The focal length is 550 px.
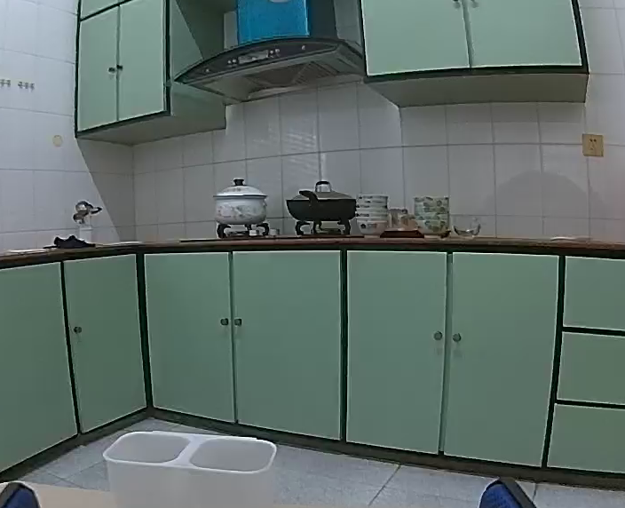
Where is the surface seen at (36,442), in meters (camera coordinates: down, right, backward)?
(0.658, -0.984, -1.686)

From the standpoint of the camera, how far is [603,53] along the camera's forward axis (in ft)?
6.246

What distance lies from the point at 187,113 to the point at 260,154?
41.0cm

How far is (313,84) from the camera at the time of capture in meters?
2.479

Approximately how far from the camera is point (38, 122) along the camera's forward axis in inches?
92.98

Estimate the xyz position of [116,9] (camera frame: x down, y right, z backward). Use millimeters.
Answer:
(-1252, -932, -2408)

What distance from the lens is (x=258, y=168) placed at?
103.28 inches

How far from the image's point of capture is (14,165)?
2236 millimetres

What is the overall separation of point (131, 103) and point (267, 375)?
1.392m

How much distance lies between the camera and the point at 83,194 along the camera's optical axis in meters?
2.619

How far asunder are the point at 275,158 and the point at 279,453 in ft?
4.479

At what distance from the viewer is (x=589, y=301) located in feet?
4.944

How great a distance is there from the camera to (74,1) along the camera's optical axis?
8.287 feet

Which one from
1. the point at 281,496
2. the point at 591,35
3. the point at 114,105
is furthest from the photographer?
the point at 114,105

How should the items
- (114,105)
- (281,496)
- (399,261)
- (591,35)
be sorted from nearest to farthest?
(281,496) < (399,261) < (591,35) < (114,105)

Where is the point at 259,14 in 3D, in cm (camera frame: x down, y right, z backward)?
(-106.3, -21.0, -224.1)

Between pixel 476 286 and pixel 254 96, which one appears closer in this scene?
pixel 476 286

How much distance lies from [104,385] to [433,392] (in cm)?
128.6

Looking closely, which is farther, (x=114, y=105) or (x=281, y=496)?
(x=114, y=105)

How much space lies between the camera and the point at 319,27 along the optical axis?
7.371 feet

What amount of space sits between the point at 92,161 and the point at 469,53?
1.935m

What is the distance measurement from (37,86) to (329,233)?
159.5 cm
